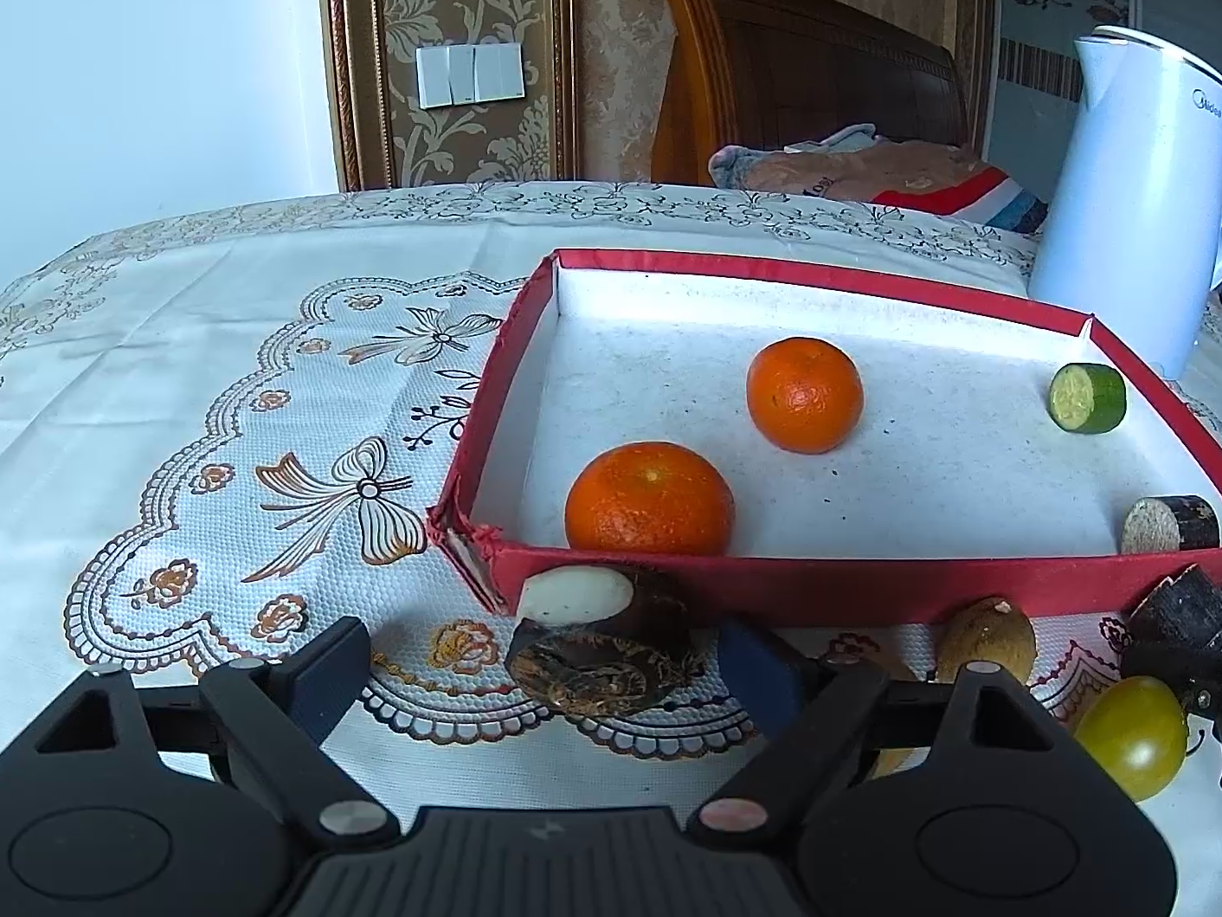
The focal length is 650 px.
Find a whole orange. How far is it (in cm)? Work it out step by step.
Position in the image: (645, 494)
Edges: (568, 493), (733, 500)
Apparent size = sqrt((733 - 568)^2 + (500 - 493)^2) = 165 px
Real size ≈ 4.3 cm
Distance from the camera = focal length * real size / apparent size = 650 * 4.3 / 165 = 16.9 cm
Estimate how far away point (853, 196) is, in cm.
90.2
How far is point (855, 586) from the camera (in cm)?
14.4
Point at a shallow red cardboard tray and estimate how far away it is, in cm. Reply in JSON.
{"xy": [789, 592], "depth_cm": 14.7}
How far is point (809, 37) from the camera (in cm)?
115.3
